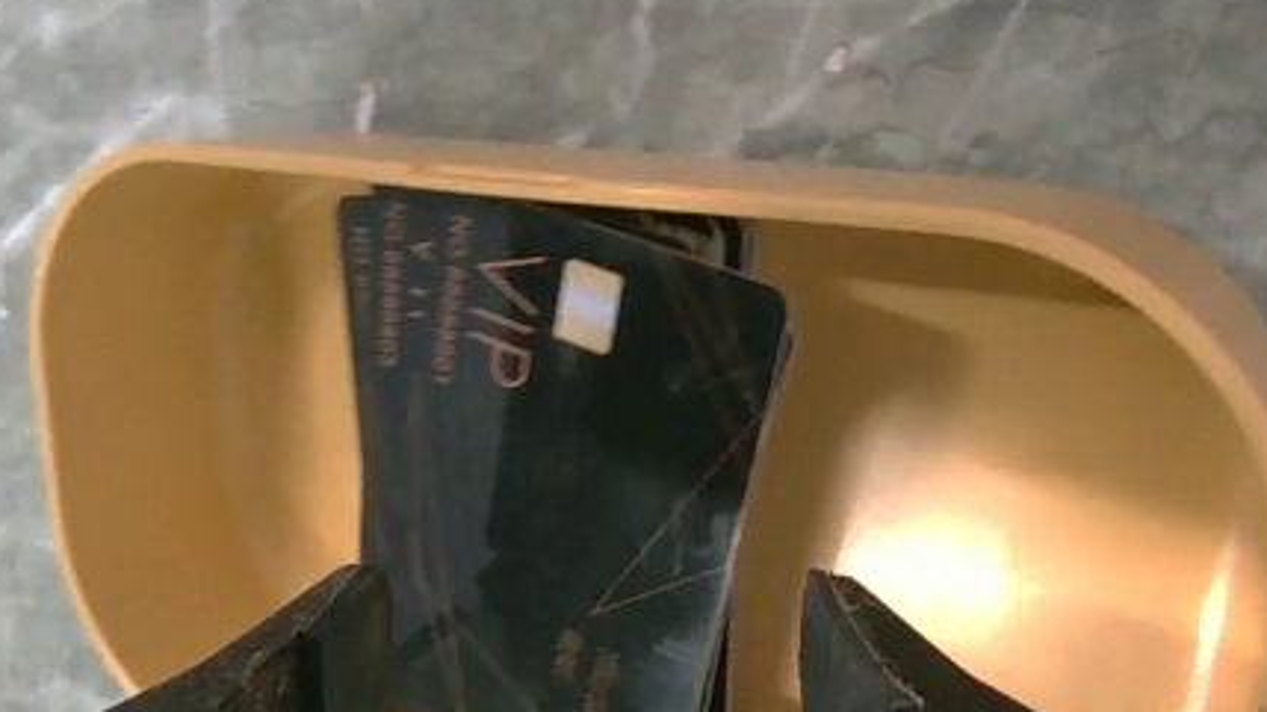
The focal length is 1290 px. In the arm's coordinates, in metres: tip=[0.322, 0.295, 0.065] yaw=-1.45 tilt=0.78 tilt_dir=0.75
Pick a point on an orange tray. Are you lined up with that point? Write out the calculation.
Orange tray: at (75, 335)
Spot straight below the gripper: (698, 544)
Error right in the picture ≈ -0.111 m
Error up in the picture ≈ 0.020 m
Picture right, in the arm's axes = (cos(yaw), sin(yaw)) = (cos(-1.45), sin(-1.45)) = (0.121, -0.993)
Picture up, in the arm's axes = (-sin(yaw), cos(yaw)) = (0.993, 0.121)
Move = error right * picture right + error up * picture up = -0.111 * (0.121, -0.993) + 0.020 * (0.993, 0.121) = (0.006, 0.113) m
New position = tip + move = (0.322, 0.295) + (0.006, 0.113) = (0.328, 0.408) m
Length of the move = sqrt(0.006^2 + 0.113^2) = 0.113 m
Lined up (within 0.02 m)? 0.113 >= 0.02, so no
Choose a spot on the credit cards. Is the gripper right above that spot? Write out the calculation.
Credit cards: at (547, 423)
Spot straight below the gripper: (698, 544)
Error right in the picture ≈ -0.022 m
Error up in the picture ≈ 0.014 m
Picture right, in the arm's axes = (cos(yaw), sin(yaw)) = (cos(-1.45), sin(-1.45)) = (0.121, -0.993)
Picture up, in the arm's axes = (-sin(yaw), cos(yaw)) = (0.993, 0.121)
Move = error right * picture right + error up * picture up = -0.022 * (0.121, -0.993) + 0.014 * (0.993, 0.121) = (0.011, 0.024) m
New position = tip + move = (0.322, 0.295) + (0.011, 0.024) = (0.333, 0.319) m
Length of the move = sqrt(0.011^2 + 0.024^2) = 0.026 m
Lined up (within 0.02 m)? 0.026 >= 0.02, so no
